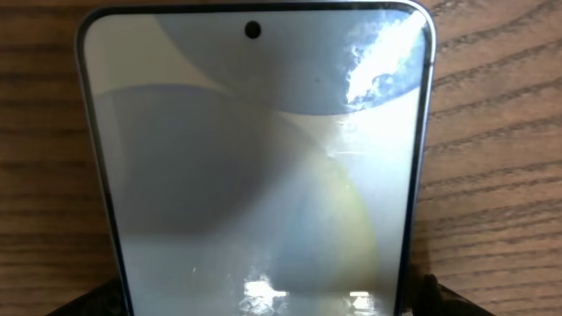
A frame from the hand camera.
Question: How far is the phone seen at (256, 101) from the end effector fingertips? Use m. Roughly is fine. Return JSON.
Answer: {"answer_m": 0.06}

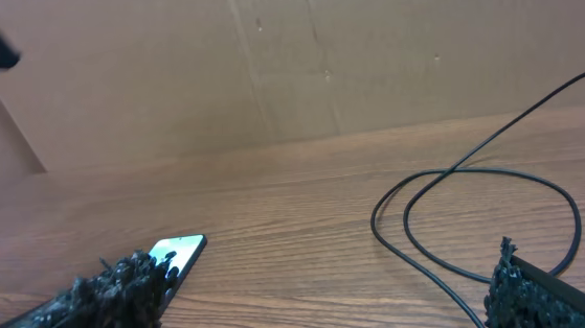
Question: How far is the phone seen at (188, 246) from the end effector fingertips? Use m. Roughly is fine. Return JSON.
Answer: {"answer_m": 0.39}

